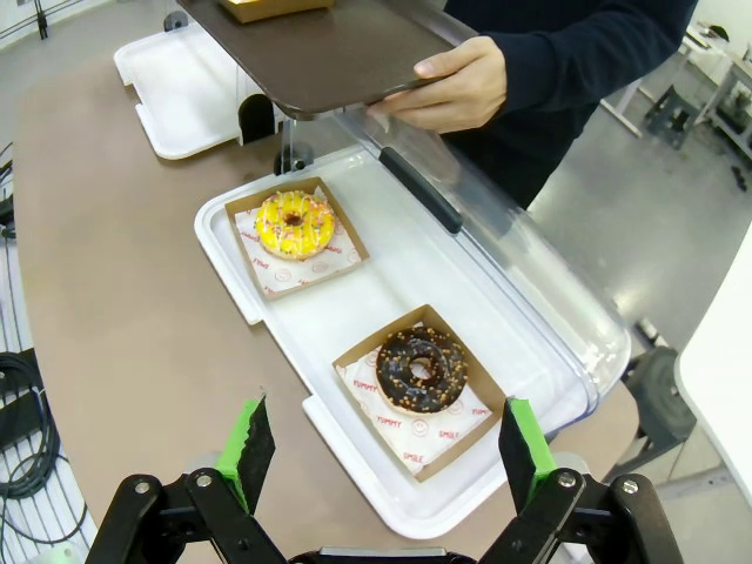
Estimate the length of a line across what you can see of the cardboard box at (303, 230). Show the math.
Real size ~ 13.4 cm
Edges: (243, 255), (345, 214)
Size in the image = sqrt((345 - 243)**2 + (255 - 214)**2) = 110 px
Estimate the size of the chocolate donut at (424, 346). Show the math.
Real size ~ 9.2 cm
Edges: (376, 370), (465, 370)
Size in the image = 465 - 376 = 89 px
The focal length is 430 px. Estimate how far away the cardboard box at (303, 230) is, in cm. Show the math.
Distance = focal length * real size / size in the image = 430 * 13.4 / 110 = 52.4 cm
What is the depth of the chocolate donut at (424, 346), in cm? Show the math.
Distance = focal length * real size / size in the image = 430 * 9.2 / 89 = 44.4 cm
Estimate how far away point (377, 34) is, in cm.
40.6
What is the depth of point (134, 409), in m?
0.384
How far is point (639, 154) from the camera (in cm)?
248.5
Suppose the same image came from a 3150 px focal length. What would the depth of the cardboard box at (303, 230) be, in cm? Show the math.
Distance = focal length * real size / size in the image = 3150 * 13.4 / 110 = 383.7 cm
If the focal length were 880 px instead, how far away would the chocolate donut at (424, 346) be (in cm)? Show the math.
Distance = focal length * real size / size in the image = 880 * 9.2 / 89 = 91.0 cm
